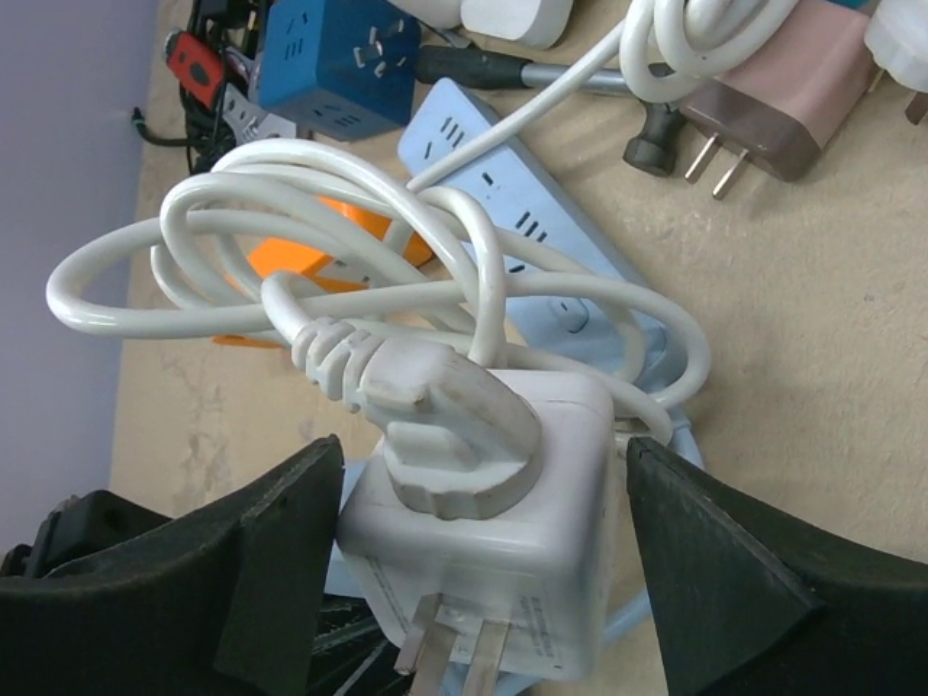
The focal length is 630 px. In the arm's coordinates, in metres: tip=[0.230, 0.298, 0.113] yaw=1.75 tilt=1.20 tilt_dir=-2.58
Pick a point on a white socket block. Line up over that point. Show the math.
White socket block: pixel (515, 566)
Going straight down, the gripper lands at: (486, 467)
Gap right in the picture ≈ 0.027 m
Gap up in the picture ≈ -0.019 m
Picture right, in the arm's axes = (cos(yaw), sin(yaw)) = (cos(1.75), sin(1.75)) = (-0.178, 0.984)
Picture up, in the arm's axes = (-sin(yaw), cos(yaw)) = (-0.984, -0.178)
Move = gap right * picture right + gap up * picture up = 0.027 * (-0.178, 0.984) + (-0.019) * (-0.984, -0.178) = (0.014, 0.030) m
New position = tip + move = (0.230, 0.298) + (0.014, 0.030) = (0.244, 0.328) m
Distance to move = sqrt(0.014^2 + 0.030^2) = 0.033 m
Already lined up (within 0.02 m)? 0.033 >= 0.02, so no
